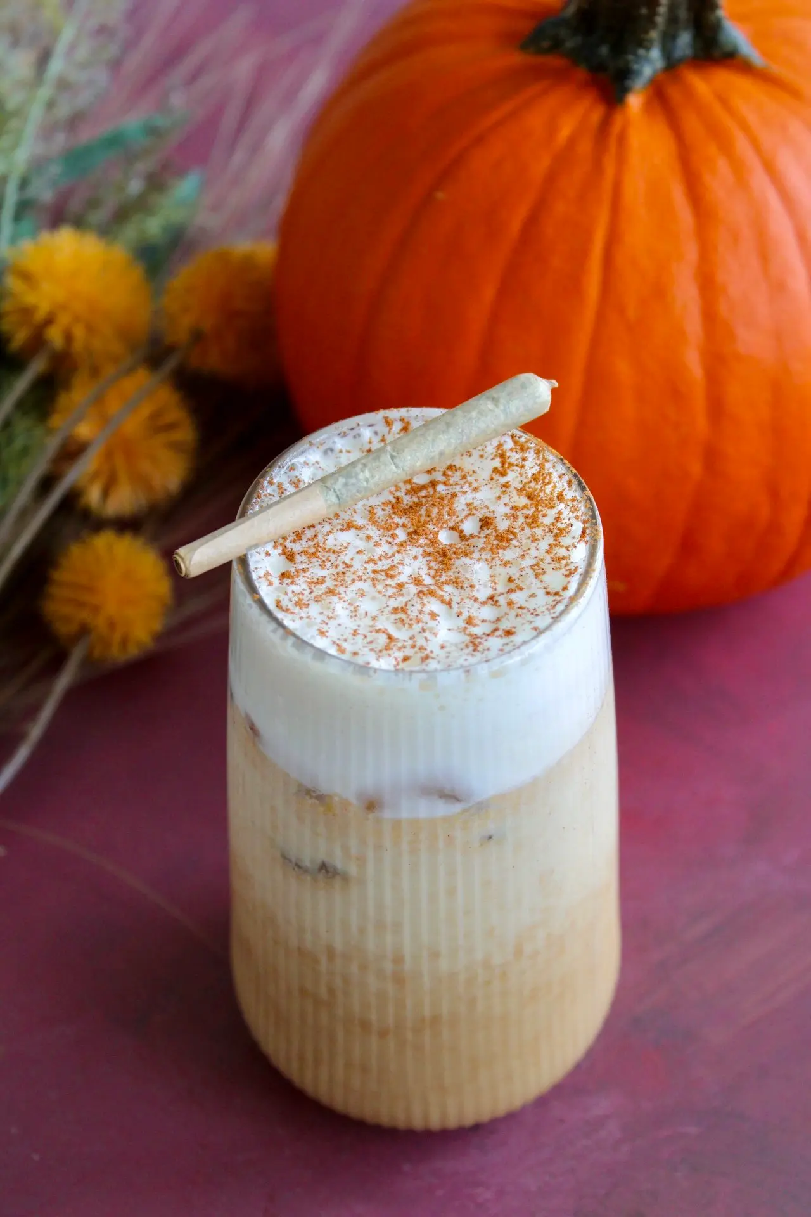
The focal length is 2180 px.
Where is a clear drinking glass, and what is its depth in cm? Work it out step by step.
Location: (423, 859)
Edge pixels: (370, 416), (423, 1127)
Span in pixels = sqrt((423 - 370)**2 + (1127 - 416)**2) = 713 px
Real span ~ 13.8 cm
Distance from the camera = focal length * real span / span in pixels = 2180 * 13.8 / 713 = 42.2 cm
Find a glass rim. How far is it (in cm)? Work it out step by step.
Location: (456, 669)
Edge pixels: (234, 560), (591, 593)
Span in pixels = sqrt((591 - 234)**2 + (593 - 560)**2) = 359 px
Real span ~ 6.5 cm
Distance from the camera = focal length * real span / span in pixels = 2180 * 6.5 / 359 = 39.5 cm
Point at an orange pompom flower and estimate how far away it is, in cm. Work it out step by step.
Location: (130, 445)
Edge pixels: (87, 373), (151, 506)
Span in pixels = sqrt((151 - 87)**2 + (506 - 373)**2) = 148 px
Real span ~ 3.7 cm
Distance from the camera = focal length * real span / span in pixels = 2180 * 3.7 / 148 = 54.5 cm
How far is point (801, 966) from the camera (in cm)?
49.8
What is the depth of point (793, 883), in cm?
51.2
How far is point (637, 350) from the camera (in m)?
0.50
